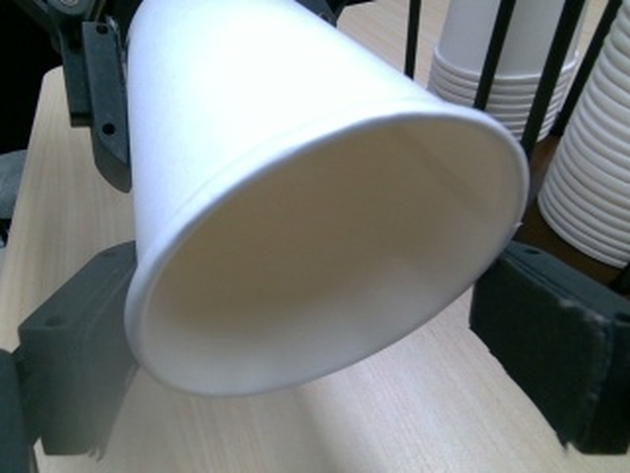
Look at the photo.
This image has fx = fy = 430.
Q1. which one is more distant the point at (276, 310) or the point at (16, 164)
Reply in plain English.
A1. The point at (16, 164) sits farther back.

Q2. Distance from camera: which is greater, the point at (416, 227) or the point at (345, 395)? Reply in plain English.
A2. The more distant is the point at (345, 395).

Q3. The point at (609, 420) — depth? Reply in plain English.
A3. Roughly 0.069 metres from the viewpoint.

